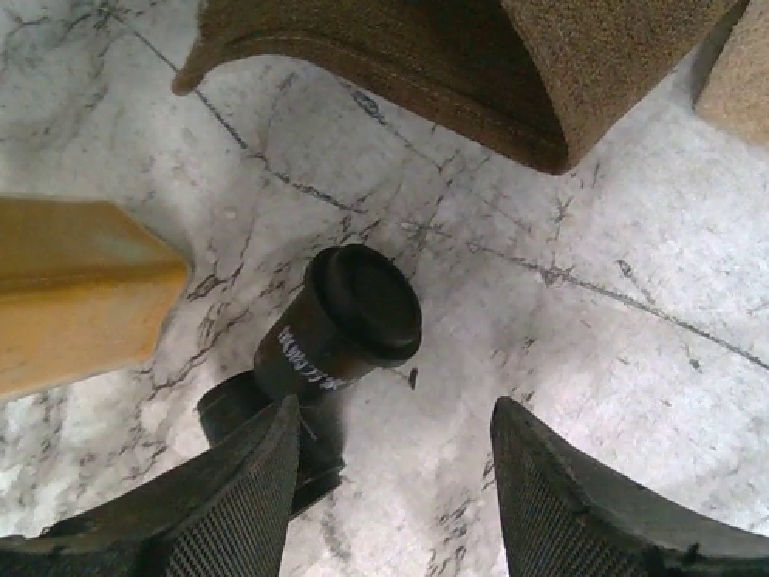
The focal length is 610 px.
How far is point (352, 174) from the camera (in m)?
0.17
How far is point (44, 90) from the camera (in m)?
0.20
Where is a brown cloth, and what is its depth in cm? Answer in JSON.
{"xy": [477, 47], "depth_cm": 15.2}
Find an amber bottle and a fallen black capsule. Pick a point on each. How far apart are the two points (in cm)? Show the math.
Amber bottle: pixel (14, 308), depth ≈ 13.6 cm
Fallen black capsule: pixel (347, 317), depth ≈ 15.3 cm
Offset across the image ≈ 7.4 cm
Depth offset = 15.3 − 13.6 = 1.7 cm
Total distance = √(offset across the image² + depth offset²) = √(7.4² + 1.7²) = 7.6 cm
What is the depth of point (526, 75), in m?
0.15
